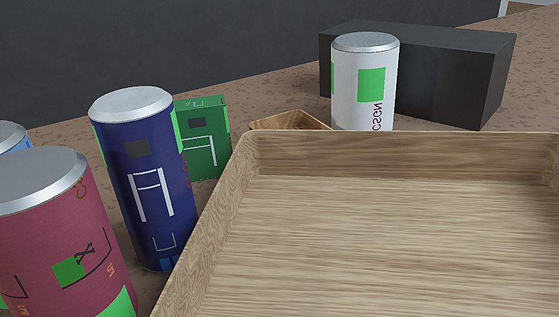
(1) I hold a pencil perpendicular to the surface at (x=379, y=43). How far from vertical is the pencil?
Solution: Roughly 1°
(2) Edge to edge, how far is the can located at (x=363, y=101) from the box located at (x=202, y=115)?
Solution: Roughly 12.8 cm
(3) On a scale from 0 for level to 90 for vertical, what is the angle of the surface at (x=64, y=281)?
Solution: Roughly 90°
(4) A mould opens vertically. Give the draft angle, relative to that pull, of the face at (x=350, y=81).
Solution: Roughly 0°
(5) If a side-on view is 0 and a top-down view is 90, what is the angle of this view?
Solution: Roughly 30°
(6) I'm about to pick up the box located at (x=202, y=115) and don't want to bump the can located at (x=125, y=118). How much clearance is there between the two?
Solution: Roughly 7.3 cm
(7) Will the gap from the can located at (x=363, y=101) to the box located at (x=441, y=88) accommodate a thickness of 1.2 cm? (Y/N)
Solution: Y
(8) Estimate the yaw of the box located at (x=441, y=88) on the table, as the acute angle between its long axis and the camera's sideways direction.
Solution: Roughly 40°
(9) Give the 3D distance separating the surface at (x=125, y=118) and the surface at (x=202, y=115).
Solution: Roughly 14.4 cm
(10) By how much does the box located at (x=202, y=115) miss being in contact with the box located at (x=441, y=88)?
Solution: Roughly 20.7 cm
